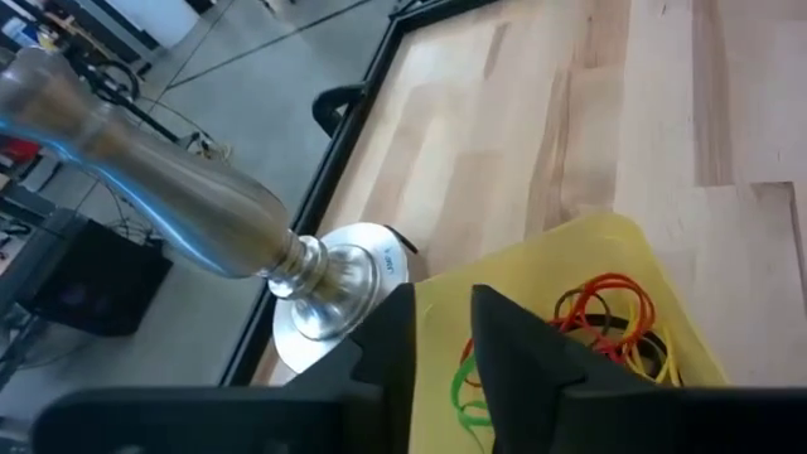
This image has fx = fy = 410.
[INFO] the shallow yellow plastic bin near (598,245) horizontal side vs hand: right
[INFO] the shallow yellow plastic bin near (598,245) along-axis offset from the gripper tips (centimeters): 9.1
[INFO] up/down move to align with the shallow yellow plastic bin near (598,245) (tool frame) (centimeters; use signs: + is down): 2.0
